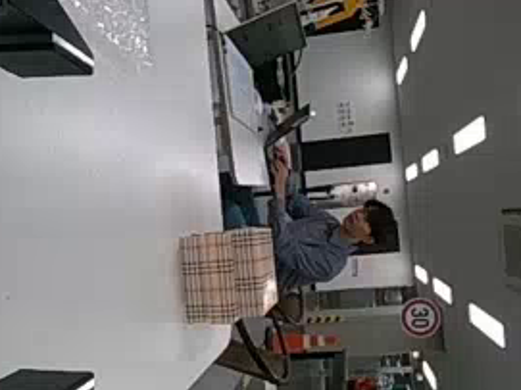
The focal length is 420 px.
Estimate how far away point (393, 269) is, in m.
8.094
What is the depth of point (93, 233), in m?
0.325
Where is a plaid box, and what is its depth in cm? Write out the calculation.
Position in the image: (227, 258)
Opposite edges: (225, 233), (234, 321)
Apparent size = sqrt((234 - 225)^2 + (321 - 233)^2) = 88 px
True size: about 10.0 cm
Depth = focal length * true size / apparent size = 420 * 10.0 / 88 = 47.7 cm
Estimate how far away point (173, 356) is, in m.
0.446
